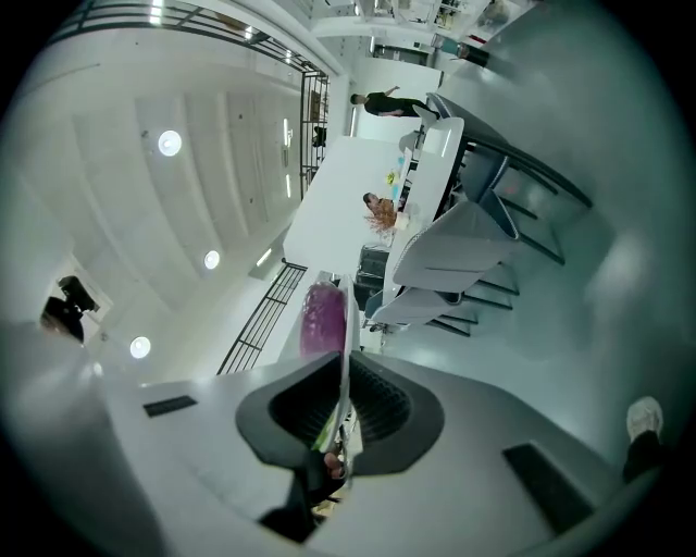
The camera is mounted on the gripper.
Q1. Point column 420, row 332 is how far from point column 260, row 209, in feet? Format: JSON
A1. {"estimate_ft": 26.7}

Q2. Give me the range from the camera to point column 260, row 209. Report lengths in feet. Format: JSON
A2. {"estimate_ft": 23.2}

Q3. How far is point column 420, row 332 from me, looking through this camera, in feet? Format: JSON
A3. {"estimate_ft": 6.9}

Q4. Between point column 251, row 272 and point column 248, row 305, what's closest to the camera? Format: JSON
A4. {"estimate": "point column 248, row 305"}

Q5. Point column 452, row 255 — depth, in feet? Format: JSON
A5. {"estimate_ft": 1.7}

